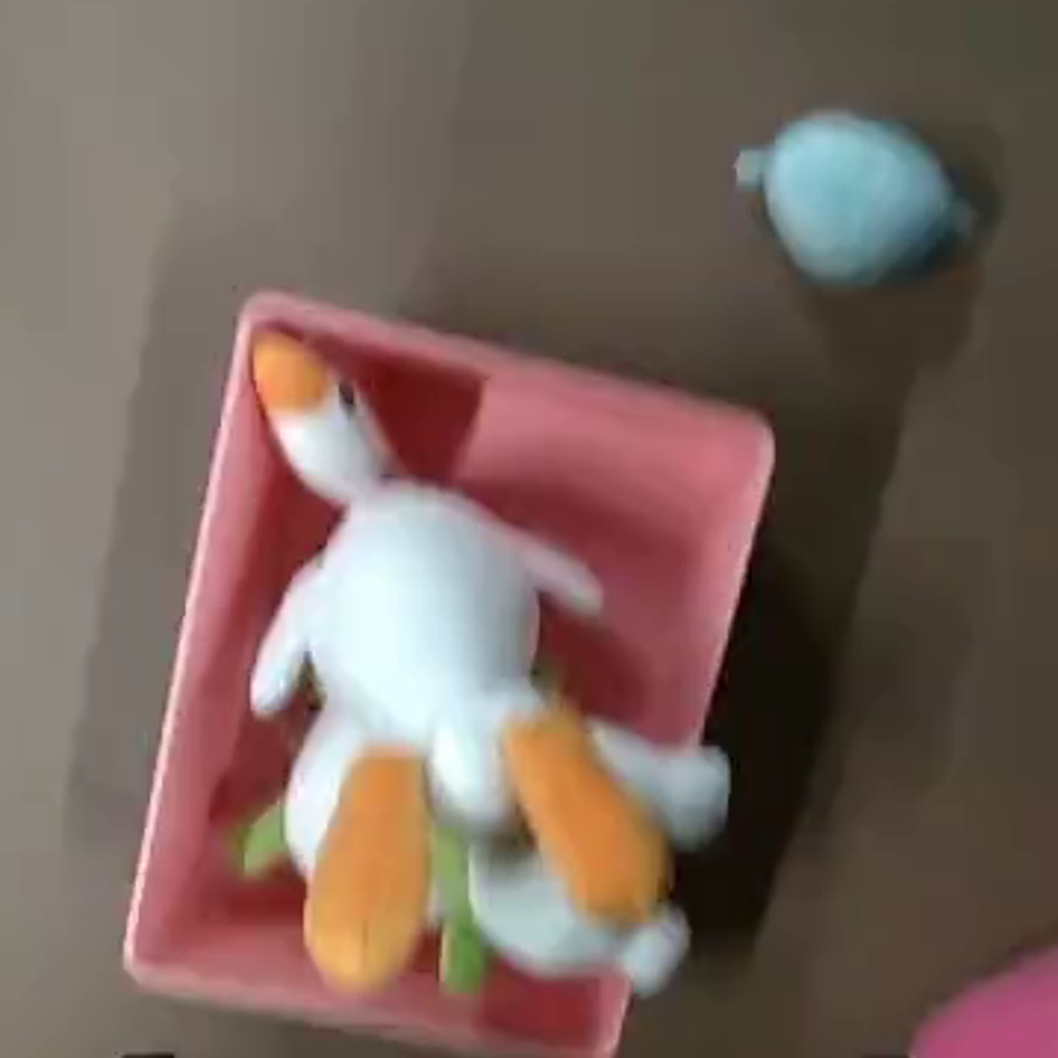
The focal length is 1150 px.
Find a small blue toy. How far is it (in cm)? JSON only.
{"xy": [864, 207], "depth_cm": 52.9}
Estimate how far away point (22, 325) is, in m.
0.582
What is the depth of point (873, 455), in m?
0.615
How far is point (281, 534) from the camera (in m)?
0.586
